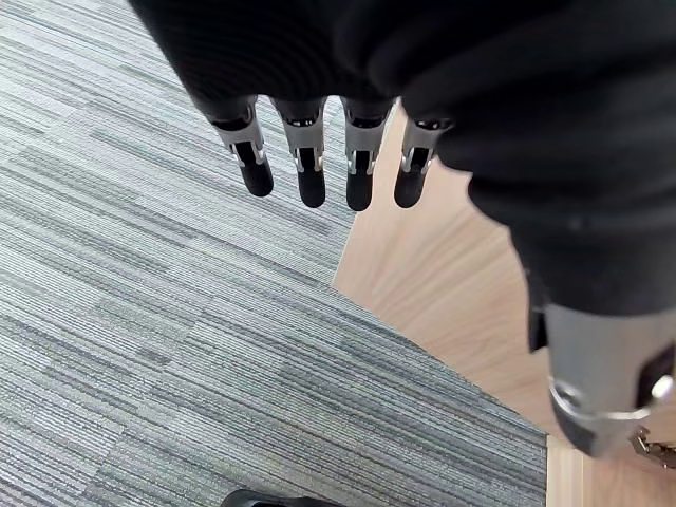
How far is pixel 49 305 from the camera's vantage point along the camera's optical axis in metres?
0.474

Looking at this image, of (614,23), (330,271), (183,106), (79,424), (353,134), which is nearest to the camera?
(614,23)

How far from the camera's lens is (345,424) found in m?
0.480

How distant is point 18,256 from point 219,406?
1.315ft

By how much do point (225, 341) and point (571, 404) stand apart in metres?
0.507

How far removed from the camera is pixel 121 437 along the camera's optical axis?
41.3cm

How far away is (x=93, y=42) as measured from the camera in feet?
2.687

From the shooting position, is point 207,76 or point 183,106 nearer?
point 207,76

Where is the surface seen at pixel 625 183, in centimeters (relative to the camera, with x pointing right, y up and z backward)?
(3.5, 1.0, -4.0)

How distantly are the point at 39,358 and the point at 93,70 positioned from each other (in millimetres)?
706

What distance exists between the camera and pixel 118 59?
808 mm

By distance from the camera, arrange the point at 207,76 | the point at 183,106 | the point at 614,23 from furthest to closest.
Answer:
the point at 183,106 → the point at 207,76 → the point at 614,23

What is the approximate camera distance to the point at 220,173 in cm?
68.6

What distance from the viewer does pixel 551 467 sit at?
0.495m

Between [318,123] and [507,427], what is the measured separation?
0.587 metres

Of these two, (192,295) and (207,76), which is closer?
(207,76)

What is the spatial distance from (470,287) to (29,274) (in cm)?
64.1

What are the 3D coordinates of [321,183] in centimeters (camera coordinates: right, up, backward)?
(-1.4, 4.2, -17.1)

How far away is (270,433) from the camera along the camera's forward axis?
45.2 cm

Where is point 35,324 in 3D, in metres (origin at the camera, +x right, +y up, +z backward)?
(-0.447, -0.090, -0.456)

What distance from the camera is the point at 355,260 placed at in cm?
43.3

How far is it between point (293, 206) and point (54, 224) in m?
0.410

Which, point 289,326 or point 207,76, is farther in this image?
point 289,326
